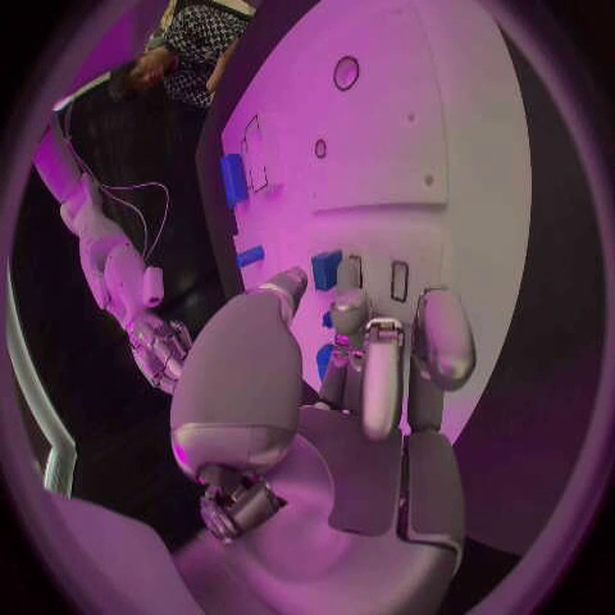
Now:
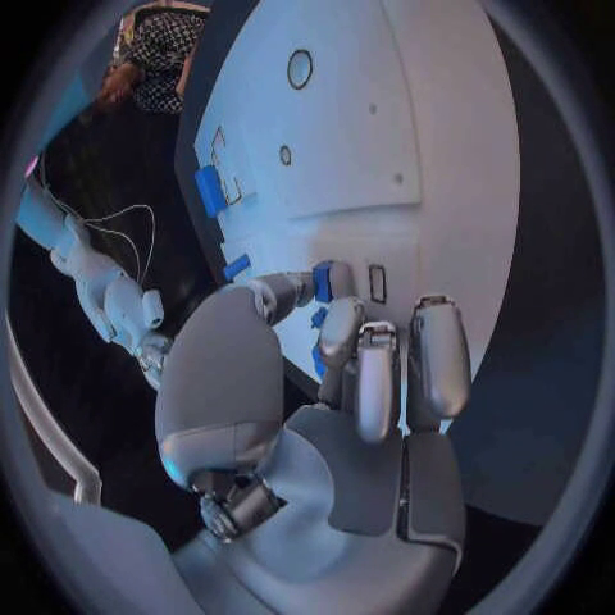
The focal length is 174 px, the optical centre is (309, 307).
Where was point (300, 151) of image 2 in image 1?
[335, 148]
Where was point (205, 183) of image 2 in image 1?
[230, 170]
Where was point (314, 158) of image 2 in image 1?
[349, 154]
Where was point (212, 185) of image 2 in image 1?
[235, 173]
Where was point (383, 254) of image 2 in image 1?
[407, 251]
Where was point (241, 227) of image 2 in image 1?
[259, 219]
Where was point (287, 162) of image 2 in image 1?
[321, 155]
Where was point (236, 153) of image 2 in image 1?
[269, 141]
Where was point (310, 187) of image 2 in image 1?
[342, 181]
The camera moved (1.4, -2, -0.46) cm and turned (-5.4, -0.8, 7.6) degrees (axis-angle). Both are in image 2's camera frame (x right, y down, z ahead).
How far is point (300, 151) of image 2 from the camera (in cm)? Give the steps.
Match in image 1: (335, 148)
Lens distortion: too large to triangulate
Estimated depth ≈ 10.1 cm
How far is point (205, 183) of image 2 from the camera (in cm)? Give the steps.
Match in image 1: (230, 170)
Lens distortion: too large to triangulate
Estimated depth ≈ 19.1 cm
